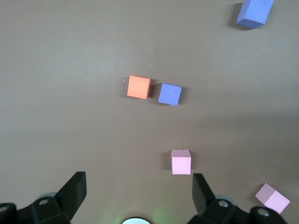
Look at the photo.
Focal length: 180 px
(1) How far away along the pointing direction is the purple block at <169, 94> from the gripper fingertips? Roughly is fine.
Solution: The purple block at <169, 94>: 40cm.
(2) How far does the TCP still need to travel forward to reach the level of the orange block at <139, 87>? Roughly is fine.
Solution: The orange block at <139, 87> is 40cm ahead.
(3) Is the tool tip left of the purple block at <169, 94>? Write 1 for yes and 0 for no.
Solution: 1
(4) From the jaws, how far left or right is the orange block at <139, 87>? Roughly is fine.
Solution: Close to 3cm left.
